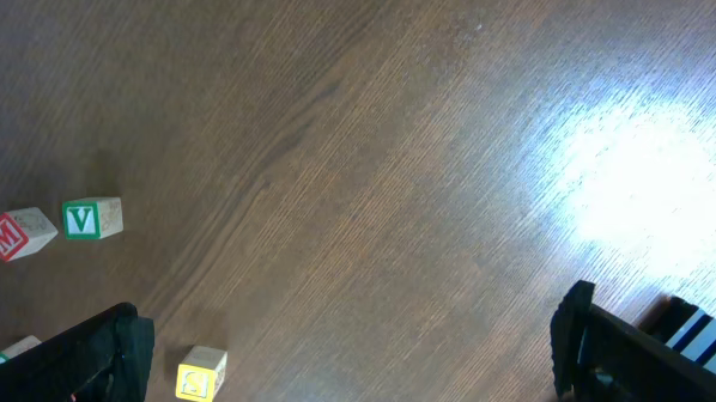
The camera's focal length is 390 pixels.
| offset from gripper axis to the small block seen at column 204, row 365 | Left: 0.105 metres, down: 0.194 metres |
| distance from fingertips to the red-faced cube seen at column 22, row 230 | 0.330 metres |
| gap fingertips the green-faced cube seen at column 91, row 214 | 0.282 metres |
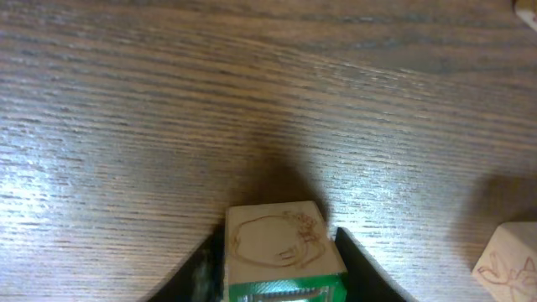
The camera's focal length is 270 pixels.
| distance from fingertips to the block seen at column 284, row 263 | 0.023 metres |
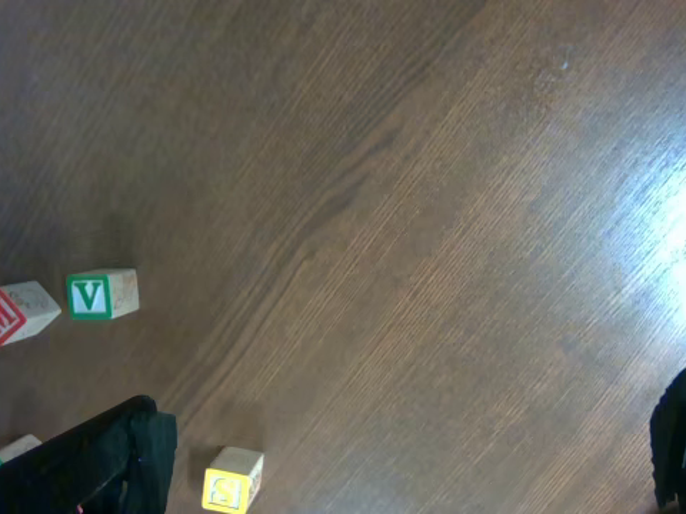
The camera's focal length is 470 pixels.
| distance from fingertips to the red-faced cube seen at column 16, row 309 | 0.330 metres |
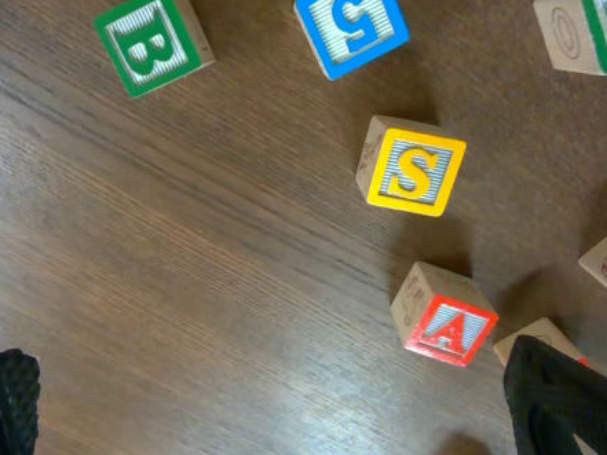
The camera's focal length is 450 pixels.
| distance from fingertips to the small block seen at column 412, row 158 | 0.104 metres |
